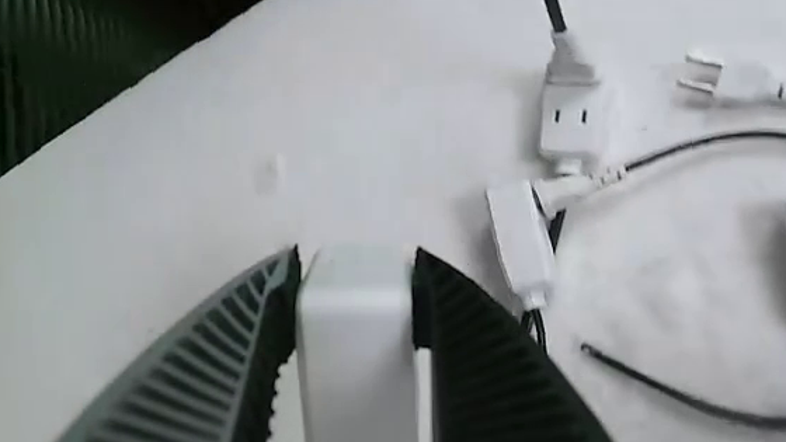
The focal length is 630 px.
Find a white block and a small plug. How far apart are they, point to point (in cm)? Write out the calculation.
White block: pixel (355, 365), depth ≈ 11.6 cm
Small plug: pixel (708, 77), depth ≈ 27.7 cm
Offset in the image plane ≈ 16.9 cm
Depth offset = 27.7 - 11.6 = 16.1 cm
Total distance = √(offset in the image plane² + depth offset²) = √(16.9² + 16.1²) = 23.3 cm
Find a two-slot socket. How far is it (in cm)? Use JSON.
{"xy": [567, 119], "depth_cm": 28.6}
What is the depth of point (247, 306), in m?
0.10
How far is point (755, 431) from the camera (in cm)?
23.9
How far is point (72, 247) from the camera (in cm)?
43.0
